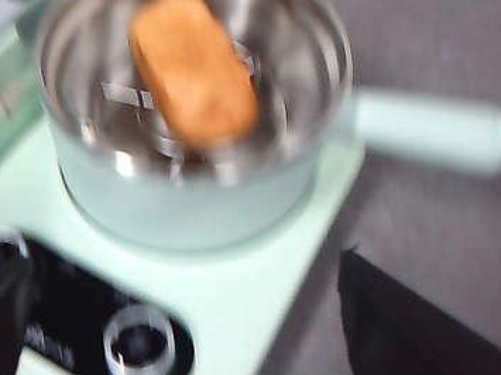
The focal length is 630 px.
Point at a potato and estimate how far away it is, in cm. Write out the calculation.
Location: (194, 66)
Opposite edges: (151, 94), (233, 46)
Span in pixels = √((233 - 151)² + (94 - 46)²) = 95 px
Real span ≈ 4.9 cm
Distance from the camera = focal length × real span / span in pixels = 630 × 4.9 / 95 = 32.5 cm
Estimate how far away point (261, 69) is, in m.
0.37
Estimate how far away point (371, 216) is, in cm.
42.3
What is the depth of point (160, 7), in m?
0.34
